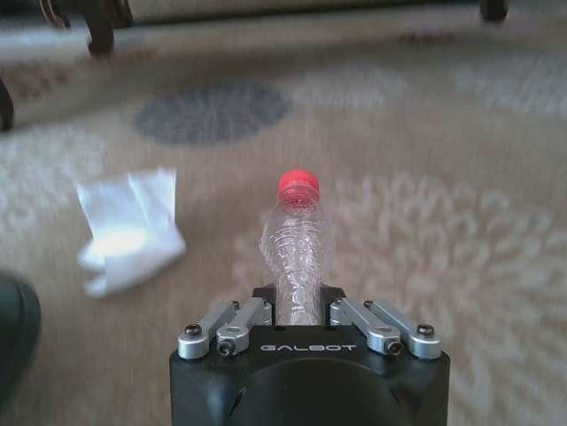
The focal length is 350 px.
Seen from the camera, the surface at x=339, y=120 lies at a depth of 71.7 centimetres.
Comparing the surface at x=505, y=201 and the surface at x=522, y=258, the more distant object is the surface at x=505, y=201.
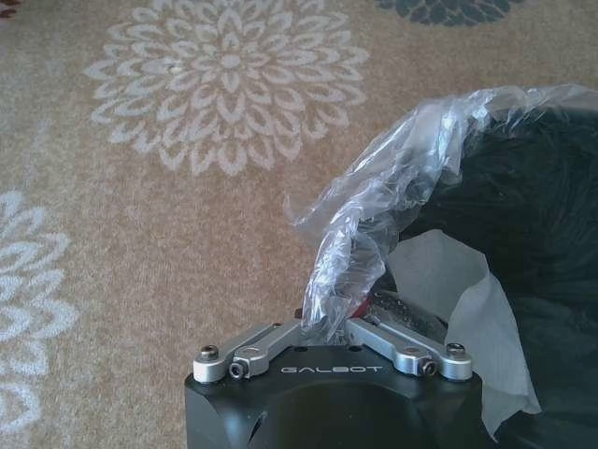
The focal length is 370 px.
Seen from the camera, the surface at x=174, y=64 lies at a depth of 59.3 centimetres.
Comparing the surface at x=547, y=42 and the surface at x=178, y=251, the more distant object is the surface at x=547, y=42.
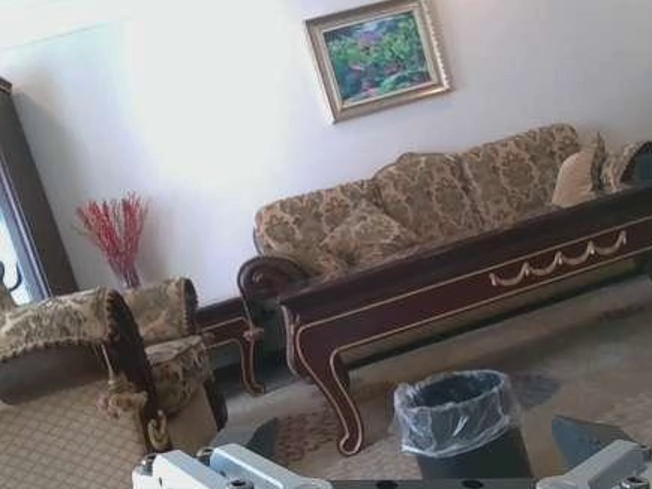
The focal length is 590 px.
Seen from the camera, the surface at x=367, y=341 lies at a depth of 170.1 centimetres.
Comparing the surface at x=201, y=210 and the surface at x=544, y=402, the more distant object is the surface at x=201, y=210.
